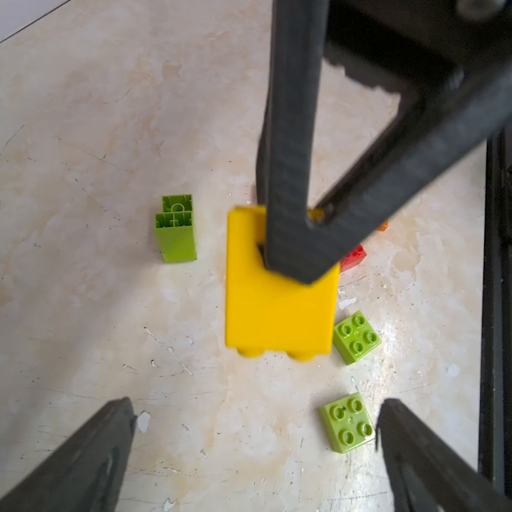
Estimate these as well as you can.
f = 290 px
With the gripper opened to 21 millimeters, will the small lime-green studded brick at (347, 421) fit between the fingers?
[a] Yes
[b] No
b
